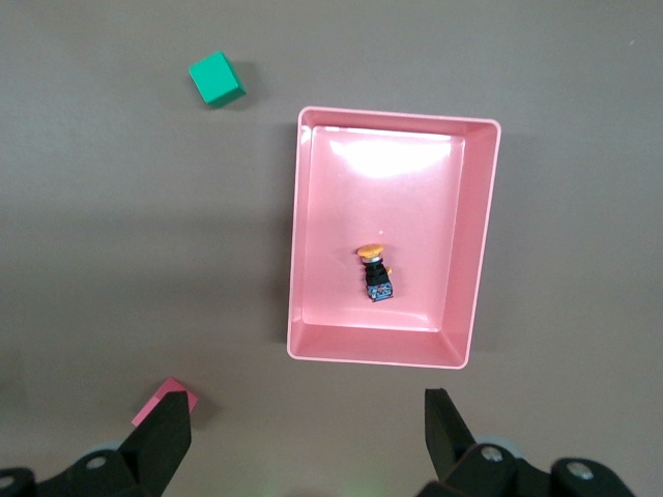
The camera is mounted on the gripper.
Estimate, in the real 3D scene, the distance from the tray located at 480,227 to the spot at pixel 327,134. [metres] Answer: approx 0.244 m
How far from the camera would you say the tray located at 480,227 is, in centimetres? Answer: 49.4 cm, roughly.
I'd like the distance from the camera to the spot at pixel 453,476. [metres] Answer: Close to 0.095 m.
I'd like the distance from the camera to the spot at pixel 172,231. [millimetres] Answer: Roughly 598 mm from the viewpoint.
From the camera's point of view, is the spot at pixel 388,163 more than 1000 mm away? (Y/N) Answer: N
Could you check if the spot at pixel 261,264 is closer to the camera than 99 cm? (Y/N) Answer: Y
